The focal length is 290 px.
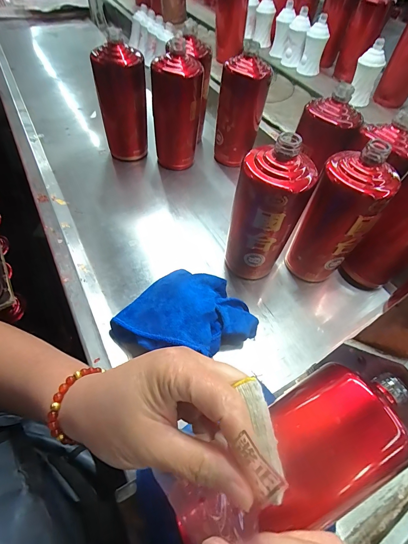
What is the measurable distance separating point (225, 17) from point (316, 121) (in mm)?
515

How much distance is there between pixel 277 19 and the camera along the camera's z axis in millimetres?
707

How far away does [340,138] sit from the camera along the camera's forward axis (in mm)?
397

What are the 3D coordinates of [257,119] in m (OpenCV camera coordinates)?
(0.098, -0.280, 0.529)

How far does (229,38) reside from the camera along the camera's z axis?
2.540 ft

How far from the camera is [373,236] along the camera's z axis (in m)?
0.39

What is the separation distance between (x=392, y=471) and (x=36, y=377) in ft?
0.93

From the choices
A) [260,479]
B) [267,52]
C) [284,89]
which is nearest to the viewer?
[260,479]

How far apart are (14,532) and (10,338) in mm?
145

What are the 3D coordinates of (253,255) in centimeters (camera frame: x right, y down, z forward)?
(6.5, -2.2, 37.6)

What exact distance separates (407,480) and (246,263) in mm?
289

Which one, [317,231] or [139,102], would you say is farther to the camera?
[139,102]

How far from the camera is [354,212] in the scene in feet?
1.04

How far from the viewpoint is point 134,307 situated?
0.37 metres

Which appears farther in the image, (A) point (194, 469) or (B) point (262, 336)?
(B) point (262, 336)

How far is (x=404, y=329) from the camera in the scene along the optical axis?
22.9 cm

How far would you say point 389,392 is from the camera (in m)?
0.23

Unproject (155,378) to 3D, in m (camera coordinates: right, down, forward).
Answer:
(-0.028, 0.061, 0.166)

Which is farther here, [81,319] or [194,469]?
[81,319]

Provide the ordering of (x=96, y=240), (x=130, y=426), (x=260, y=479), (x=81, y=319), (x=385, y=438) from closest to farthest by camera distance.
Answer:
(x=260, y=479), (x=130, y=426), (x=385, y=438), (x=81, y=319), (x=96, y=240)

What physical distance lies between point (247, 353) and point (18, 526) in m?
0.25

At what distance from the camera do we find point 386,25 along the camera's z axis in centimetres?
64.1

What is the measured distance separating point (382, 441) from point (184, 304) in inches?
8.44
